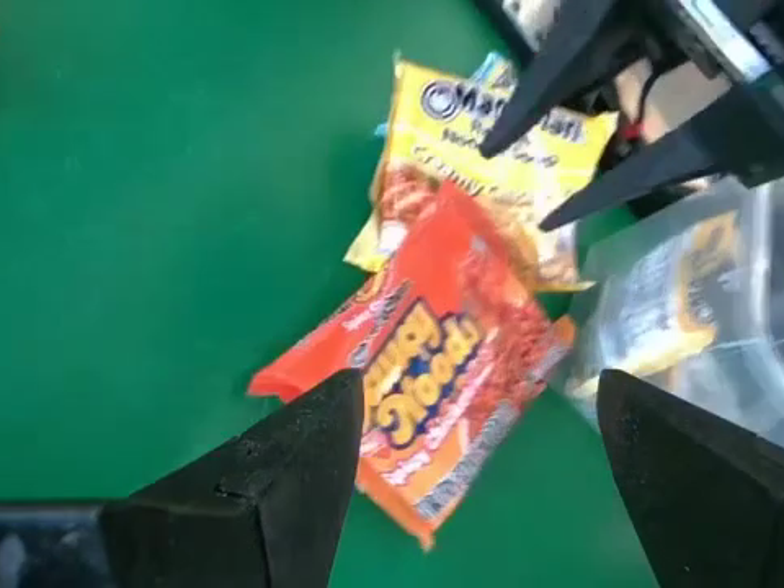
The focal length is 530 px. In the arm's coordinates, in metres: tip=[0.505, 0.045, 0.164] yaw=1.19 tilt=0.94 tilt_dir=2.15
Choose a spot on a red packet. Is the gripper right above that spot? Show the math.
Red packet: pixel (438, 376)
Where the gripper would land: (229, 451)
Error right in the picture ≈ 0.081 m
Error up in the picture ≈ 0.037 m
Picture right, in the arm's axes = (cos(yaw), sin(yaw)) = (cos(1.19), sin(1.19)) = (0.372, 0.928)
Picture up, in the arm's axes = (-sin(yaw), cos(yaw)) = (-0.928, 0.372)
Move = error right · picture right + error up · picture up = 0.081 · (0.372, 0.928) + 0.037 · (-0.928, 0.372) = (-0.004, 0.089) m
Goal = tip + move = (0.505, 0.045) + (-0.004, 0.089) = (0.501, 0.134) m
Length of the move = √((-0.004)² + 0.089²) = 0.089 m
Lined up (within 0.02 m)? 0.089 ≥ 0.02, so no
